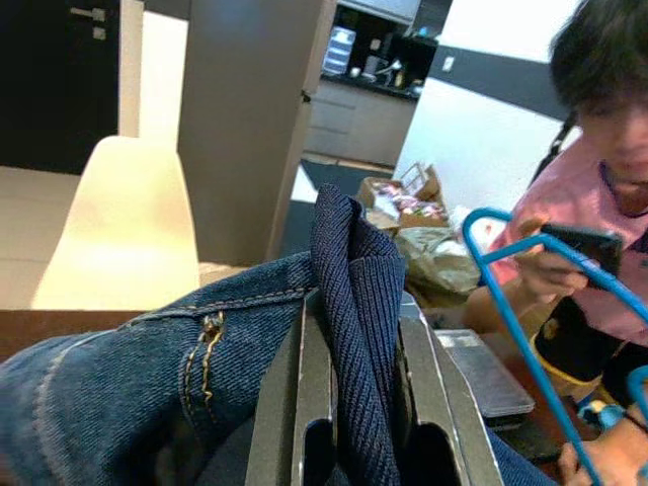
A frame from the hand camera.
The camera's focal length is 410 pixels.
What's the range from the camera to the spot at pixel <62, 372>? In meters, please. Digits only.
0.130
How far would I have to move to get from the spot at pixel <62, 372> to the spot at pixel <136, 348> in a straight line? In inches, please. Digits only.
1.2
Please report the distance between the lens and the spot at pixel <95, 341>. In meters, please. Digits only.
0.133
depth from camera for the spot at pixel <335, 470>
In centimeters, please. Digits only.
6.8
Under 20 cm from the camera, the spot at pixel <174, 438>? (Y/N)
Y.
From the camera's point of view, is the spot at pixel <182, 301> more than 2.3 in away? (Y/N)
Y.
